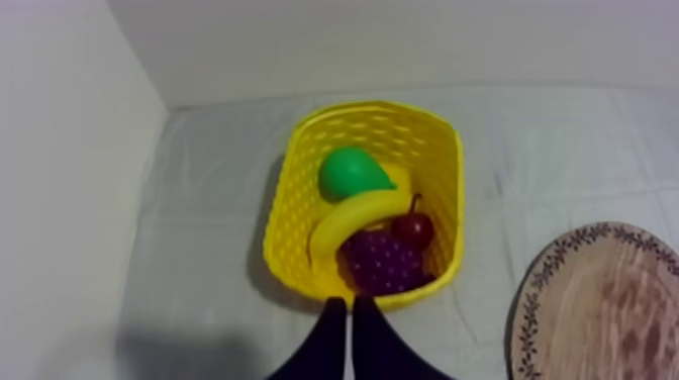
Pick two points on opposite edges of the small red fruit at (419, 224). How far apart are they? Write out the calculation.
True size ~ 3.9 cm
Endpoints: (406, 214), (433, 236)
Apparent size = sqrt((433 - 406)**2 + (236 - 214)**2) = 35 px
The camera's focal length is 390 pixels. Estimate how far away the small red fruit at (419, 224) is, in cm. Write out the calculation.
Distance from the camera = focal length * true size / apparent size = 390 * 3.9 / 35 = 43.5 cm
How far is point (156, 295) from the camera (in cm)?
46.4
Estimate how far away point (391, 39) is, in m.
0.519
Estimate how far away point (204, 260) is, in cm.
48.4
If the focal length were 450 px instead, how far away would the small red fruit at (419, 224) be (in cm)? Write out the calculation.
Distance from the camera = focal length * true size / apparent size = 450 * 3.9 / 35 = 50.1 cm
